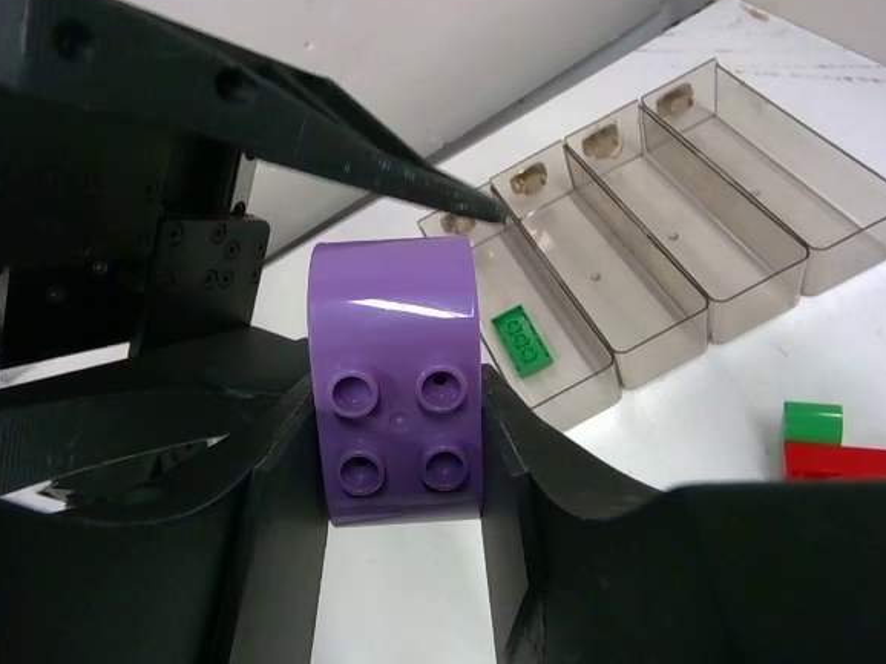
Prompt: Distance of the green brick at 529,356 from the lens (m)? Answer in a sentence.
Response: The green brick at 529,356 lies at roughly 0.512 m from the camera.

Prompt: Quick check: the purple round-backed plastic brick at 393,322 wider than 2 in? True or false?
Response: False

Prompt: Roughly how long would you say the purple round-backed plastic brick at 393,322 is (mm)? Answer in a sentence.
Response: Lengthwise, the purple round-backed plastic brick at 393,322 comes in at around 55 mm.

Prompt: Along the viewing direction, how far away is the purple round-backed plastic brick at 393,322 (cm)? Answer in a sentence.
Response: From the lens, the purple round-backed plastic brick at 393,322 is about 11.3 cm away.

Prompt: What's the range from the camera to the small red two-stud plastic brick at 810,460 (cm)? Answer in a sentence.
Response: The small red two-stud plastic brick at 810,460 is at a depth of 37.0 cm.

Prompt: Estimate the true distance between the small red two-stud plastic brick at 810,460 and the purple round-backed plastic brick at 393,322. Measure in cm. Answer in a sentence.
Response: The distance separating the small red two-stud plastic brick at 810,460 and the purple round-backed plastic brick at 393,322 is roughly 36.5 cm.

